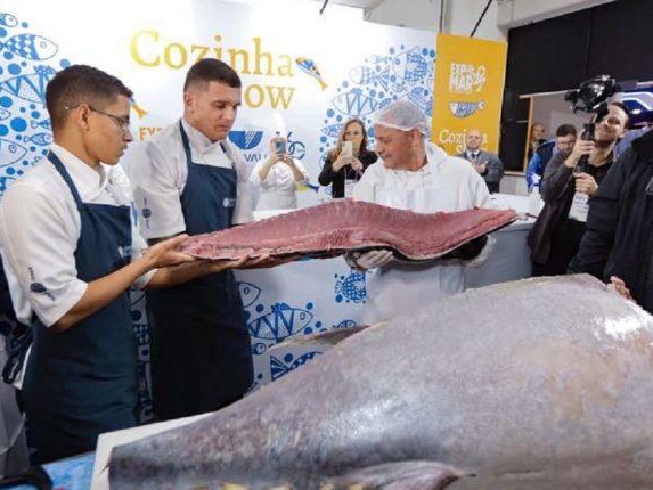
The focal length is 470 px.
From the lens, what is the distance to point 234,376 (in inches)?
91.4

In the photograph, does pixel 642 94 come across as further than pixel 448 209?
Yes

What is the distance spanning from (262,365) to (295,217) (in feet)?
3.71

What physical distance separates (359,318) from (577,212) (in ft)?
4.60

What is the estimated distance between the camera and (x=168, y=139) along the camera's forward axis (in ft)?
7.08

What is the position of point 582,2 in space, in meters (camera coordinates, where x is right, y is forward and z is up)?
(4.30, 8.18, 4.07)

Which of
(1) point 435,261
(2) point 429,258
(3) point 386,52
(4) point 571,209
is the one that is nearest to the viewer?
(2) point 429,258

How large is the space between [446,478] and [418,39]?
5605mm

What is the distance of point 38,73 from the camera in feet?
11.5

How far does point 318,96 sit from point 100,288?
406 centimetres

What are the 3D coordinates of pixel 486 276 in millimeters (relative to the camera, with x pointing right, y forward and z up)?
(1018, 3088, -201)

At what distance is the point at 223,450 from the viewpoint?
0.67m

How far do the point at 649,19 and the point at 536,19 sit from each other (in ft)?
6.90

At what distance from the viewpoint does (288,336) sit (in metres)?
2.74

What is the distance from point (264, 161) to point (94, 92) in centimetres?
268

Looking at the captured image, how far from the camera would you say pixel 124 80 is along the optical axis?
12.9 ft

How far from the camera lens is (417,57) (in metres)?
5.53

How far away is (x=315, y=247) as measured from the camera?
173 cm

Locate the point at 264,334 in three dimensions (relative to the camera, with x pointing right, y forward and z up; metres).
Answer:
(-0.35, 2.66, -0.50)

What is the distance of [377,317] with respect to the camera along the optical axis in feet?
7.32

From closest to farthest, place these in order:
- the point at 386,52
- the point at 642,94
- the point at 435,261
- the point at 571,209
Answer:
the point at 435,261 < the point at 571,209 < the point at 386,52 < the point at 642,94

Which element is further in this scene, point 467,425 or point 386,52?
point 386,52

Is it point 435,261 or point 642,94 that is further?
point 642,94
